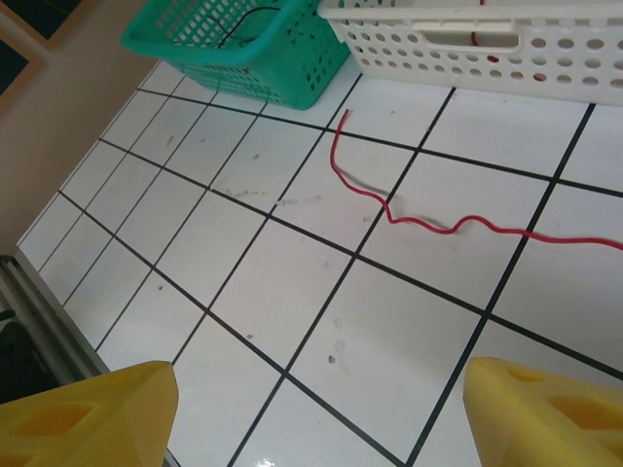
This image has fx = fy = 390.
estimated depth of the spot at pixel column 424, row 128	31.3 cm
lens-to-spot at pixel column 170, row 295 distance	36.5 cm
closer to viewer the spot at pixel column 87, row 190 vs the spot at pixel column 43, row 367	The spot at pixel column 43, row 367
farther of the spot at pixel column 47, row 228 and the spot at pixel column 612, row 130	The spot at pixel column 47, row 228
